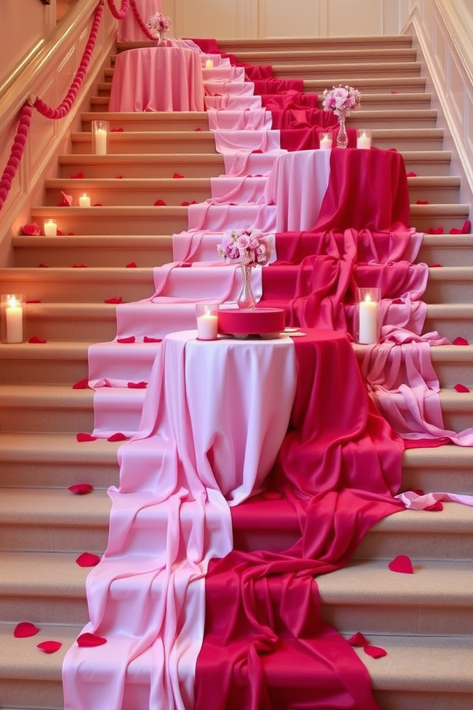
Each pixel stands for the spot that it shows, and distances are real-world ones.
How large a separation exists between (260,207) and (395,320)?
1143 millimetres

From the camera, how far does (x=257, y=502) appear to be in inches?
110

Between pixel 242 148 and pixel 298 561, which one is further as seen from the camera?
pixel 242 148

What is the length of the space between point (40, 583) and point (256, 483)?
803 mm

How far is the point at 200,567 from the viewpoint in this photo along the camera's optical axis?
8.42ft

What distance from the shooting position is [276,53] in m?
6.87

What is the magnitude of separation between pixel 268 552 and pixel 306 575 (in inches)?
6.0

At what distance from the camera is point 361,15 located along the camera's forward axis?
26.9 ft

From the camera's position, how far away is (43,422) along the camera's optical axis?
3347 mm

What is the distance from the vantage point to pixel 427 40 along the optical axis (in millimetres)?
6165

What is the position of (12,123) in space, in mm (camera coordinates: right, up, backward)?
(-1194, 1235, -4279)

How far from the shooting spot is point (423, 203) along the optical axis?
4.60 m

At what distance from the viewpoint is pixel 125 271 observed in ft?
13.2

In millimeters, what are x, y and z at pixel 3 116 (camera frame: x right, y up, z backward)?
(-1153, 1184, -3971)

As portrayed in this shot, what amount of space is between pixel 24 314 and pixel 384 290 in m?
1.72

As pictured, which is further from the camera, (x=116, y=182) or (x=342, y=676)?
(x=116, y=182)

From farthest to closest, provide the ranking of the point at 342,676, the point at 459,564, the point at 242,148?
the point at 242,148 > the point at 459,564 > the point at 342,676

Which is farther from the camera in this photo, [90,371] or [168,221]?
[168,221]

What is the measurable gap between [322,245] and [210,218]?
762 mm

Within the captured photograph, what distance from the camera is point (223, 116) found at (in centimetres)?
554

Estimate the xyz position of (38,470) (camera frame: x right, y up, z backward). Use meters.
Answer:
(-0.76, -0.44, -3.09)

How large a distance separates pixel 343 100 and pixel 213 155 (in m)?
0.97

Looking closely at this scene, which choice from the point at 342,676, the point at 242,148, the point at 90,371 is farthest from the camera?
the point at 242,148
